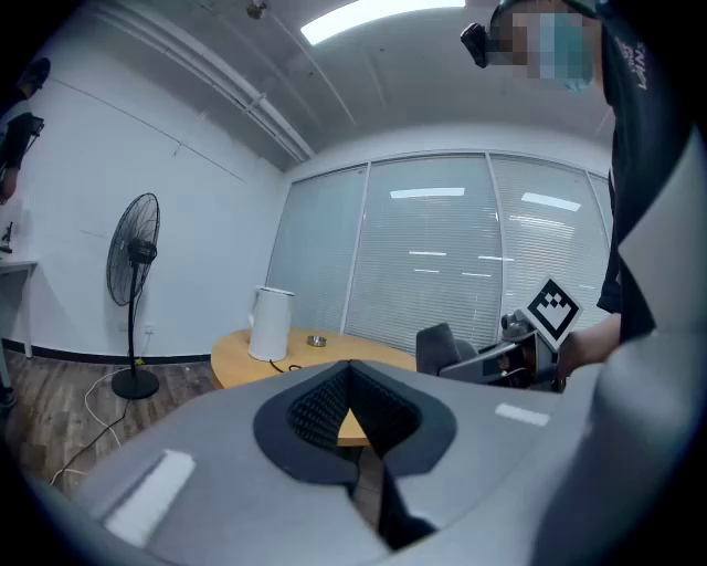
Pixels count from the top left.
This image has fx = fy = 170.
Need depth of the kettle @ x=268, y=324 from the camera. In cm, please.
53.3 cm
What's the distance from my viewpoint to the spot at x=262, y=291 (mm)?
549 mm
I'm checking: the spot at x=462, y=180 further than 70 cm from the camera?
yes
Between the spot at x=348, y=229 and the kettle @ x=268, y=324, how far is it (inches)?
45.5 in
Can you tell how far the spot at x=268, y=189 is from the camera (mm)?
1958 mm
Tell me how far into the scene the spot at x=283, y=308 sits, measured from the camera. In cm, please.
56.1 cm
